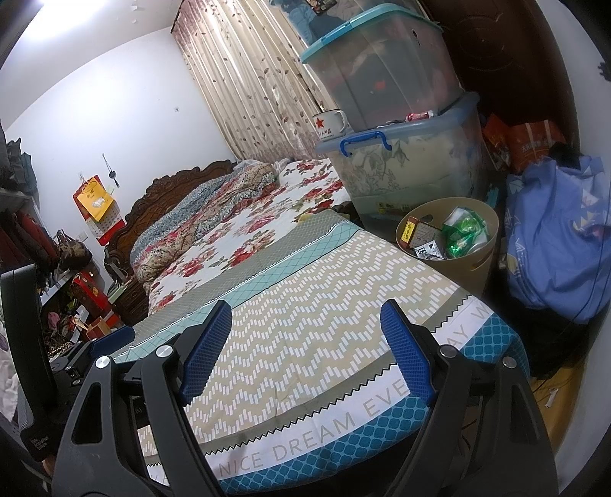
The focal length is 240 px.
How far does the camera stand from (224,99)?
1.974 m

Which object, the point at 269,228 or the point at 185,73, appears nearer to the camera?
the point at 269,228

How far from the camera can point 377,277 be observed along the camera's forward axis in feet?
1.188

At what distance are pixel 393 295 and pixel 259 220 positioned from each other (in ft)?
3.327

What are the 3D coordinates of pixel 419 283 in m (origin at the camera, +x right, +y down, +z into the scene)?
(0.163, 0.052, 0.303)

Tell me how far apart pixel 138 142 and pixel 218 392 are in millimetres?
2664

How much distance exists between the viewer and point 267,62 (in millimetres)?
1324

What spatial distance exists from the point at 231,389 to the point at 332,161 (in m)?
0.688

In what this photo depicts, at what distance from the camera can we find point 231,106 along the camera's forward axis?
198.0cm

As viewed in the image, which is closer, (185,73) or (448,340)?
(448,340)

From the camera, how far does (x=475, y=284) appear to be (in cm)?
34.6

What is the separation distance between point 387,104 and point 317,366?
623 millimetres

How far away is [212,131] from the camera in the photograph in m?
2.371

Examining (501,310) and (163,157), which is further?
(163,157)

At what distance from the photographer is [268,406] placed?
241mm

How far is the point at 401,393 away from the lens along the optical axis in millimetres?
192

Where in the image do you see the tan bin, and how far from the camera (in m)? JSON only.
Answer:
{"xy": [483, 264], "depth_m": 0.326}

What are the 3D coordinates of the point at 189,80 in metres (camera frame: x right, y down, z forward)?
(-1.378, -1.982, 2.037)
